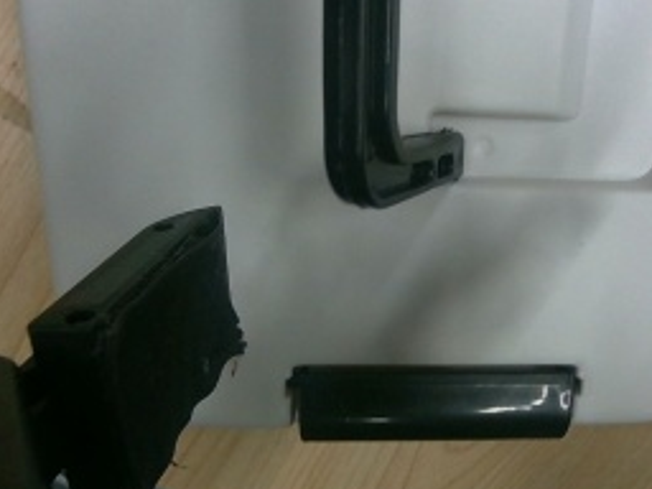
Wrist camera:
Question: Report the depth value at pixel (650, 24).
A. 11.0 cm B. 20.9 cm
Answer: A

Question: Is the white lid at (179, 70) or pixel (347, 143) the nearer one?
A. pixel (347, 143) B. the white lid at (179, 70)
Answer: A

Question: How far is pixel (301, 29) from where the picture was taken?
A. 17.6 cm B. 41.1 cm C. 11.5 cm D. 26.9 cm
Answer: C

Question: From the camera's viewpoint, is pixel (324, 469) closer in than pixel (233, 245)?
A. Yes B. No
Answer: B

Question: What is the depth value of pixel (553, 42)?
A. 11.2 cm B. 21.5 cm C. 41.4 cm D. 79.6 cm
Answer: A

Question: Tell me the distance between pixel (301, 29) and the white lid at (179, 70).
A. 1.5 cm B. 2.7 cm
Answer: B

